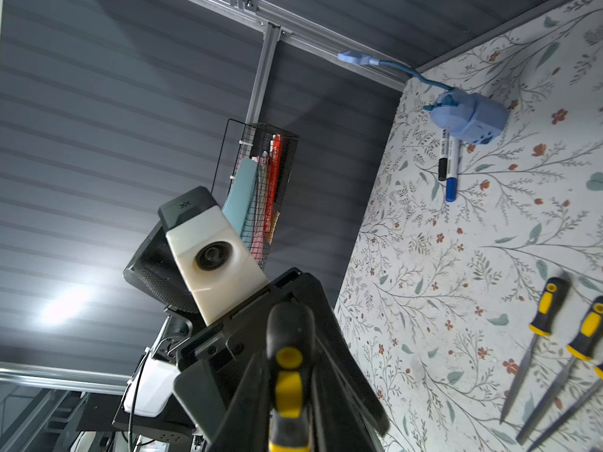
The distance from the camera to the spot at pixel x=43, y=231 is 61 cm.
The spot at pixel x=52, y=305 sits 65 cm from the camera.
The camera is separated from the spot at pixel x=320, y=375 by 7 cm.
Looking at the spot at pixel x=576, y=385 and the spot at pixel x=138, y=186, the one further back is the spot at pixel x=138, y=186.
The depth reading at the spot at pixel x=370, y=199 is 73 cm.
